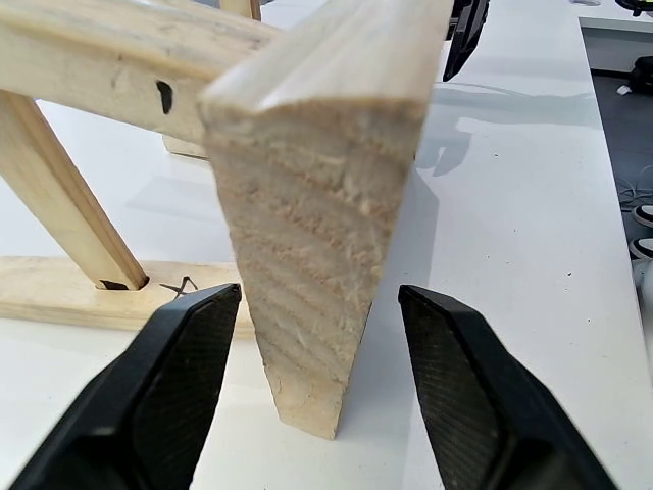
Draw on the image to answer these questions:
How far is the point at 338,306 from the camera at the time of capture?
70mm

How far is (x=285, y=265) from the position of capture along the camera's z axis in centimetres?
6.6

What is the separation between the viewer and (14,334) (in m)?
0.17

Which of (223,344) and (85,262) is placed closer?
(223,344)

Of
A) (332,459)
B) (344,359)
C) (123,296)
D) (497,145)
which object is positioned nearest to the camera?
(344,359)

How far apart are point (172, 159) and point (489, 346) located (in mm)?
303

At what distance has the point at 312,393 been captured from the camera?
0.338 feet

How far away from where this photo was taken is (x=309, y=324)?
77 millimetres

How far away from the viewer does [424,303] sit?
84 millimetres

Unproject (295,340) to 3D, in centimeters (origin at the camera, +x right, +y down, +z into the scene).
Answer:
(-0.8, 2.0, 8.3)

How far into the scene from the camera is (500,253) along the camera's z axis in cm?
19.6

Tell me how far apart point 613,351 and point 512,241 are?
0.08 meters

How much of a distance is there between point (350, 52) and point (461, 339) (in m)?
0.06

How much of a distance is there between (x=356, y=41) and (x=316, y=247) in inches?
1.45

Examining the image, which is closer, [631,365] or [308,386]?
[308,386]

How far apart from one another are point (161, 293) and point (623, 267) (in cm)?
26.1

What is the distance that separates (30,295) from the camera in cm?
16.9

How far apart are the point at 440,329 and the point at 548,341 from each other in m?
0.12

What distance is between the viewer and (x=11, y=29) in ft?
0.21

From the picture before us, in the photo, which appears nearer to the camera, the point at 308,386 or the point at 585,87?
the point at 308,386

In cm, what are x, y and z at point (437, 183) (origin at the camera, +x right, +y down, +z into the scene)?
(8.9, -6.7, 24.7)

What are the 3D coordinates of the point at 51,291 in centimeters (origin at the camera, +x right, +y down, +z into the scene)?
(-15.1, 1.3, 17.0)

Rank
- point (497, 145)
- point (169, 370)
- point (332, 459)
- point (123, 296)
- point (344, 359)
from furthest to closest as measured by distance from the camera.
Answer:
1. point (497, 145)
2. point (123, 296)
3. point (332, 459)
4. point (344, 359)
5. point (169, 370)
